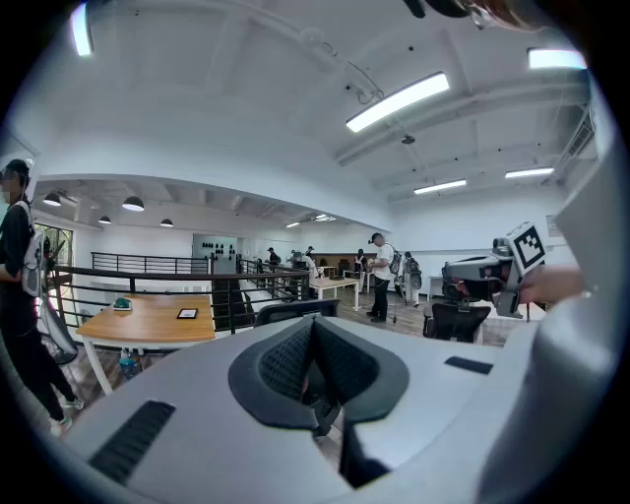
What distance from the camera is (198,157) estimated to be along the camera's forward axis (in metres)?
1.527

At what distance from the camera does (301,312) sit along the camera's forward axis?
1.619 ft

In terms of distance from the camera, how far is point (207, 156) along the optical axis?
1.597 m

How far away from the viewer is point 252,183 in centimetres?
200.0

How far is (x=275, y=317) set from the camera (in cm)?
46.1
